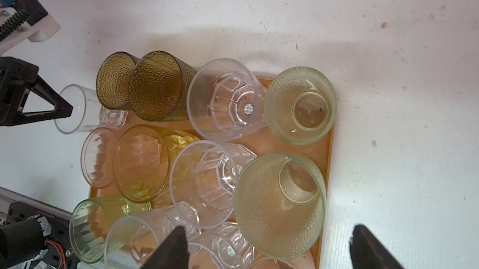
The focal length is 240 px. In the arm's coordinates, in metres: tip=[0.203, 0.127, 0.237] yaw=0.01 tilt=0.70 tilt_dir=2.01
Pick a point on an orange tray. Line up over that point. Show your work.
Orange tray: pixel (314, 151)
Spot straight below the gripper: (321, 171)
Error right in the image ≈ -0.008 m
Error up in the image ≈ 0.023 m
Image right, in the arm's axes = (cos(yaw), sin(yaw)) = (cos(0.01), sin(0.01)) = (1.000, 0.010)
Image up, in the arm's axes = (-sin(yaw), cos(yaw)) = (-0.010, 1.000)
Move = error right · image right + error up · image up = -0.008 · (1.000, 0.010) + 0.023 · (-0.010, 1.000) = (-0.008, 0.023) m
New position = tip + move = (0.203, 0.127) + (-0.008, 0.023) = (0.195, 0.150) m
Distance to move = √((-0.008)² + 0.023²) = 0.024 m
Already lined up (within 0.02 m)? 0.024 ≥ 0.02, so no
